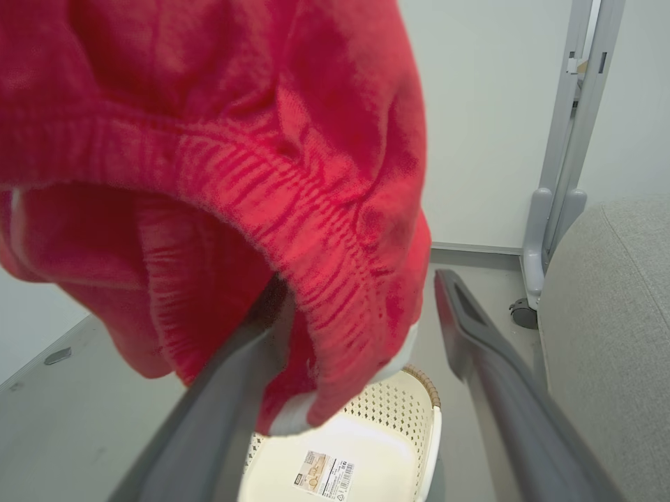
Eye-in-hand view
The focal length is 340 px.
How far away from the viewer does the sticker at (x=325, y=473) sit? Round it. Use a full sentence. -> Looking through the camera, the sticker at (x=325, y=473) is about 51 cm away.
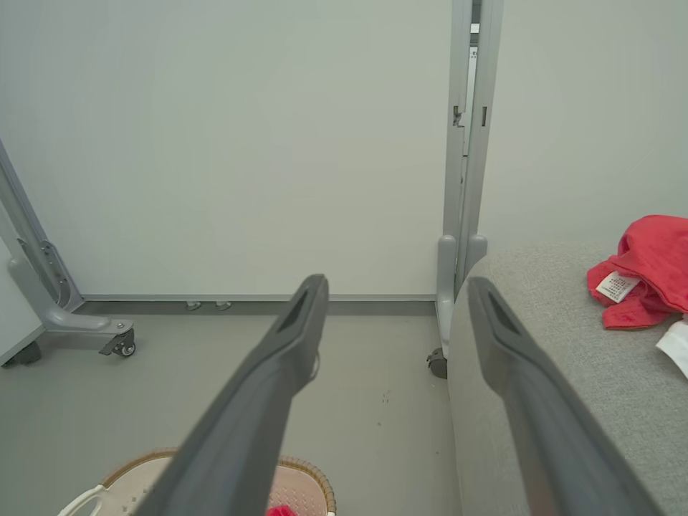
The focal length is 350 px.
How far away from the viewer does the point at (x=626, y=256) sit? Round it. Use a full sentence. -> Looking through the camera, the point at (x=626, y=256) is about 30 cm away.
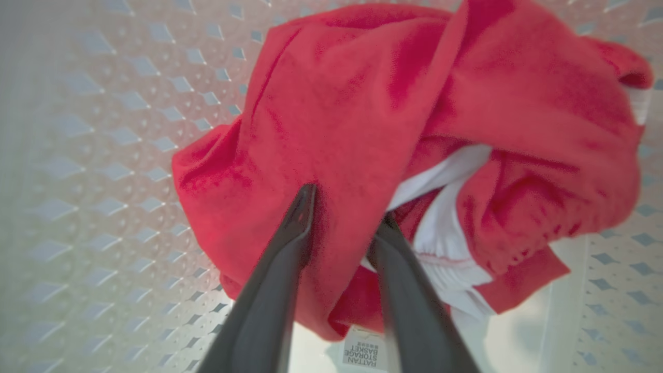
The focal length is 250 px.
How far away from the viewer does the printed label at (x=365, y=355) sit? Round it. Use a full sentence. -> Looking through the camera, the printed label at (x=365, y=355) is about 16 cm away.
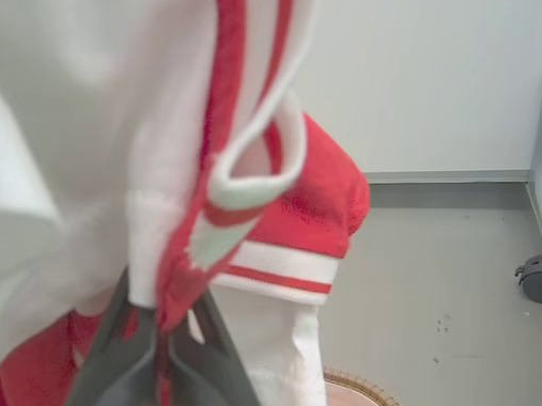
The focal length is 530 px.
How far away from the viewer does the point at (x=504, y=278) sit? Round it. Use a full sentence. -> Looking through the camera, the point at (x=504, y=278) is about 78 cm away.
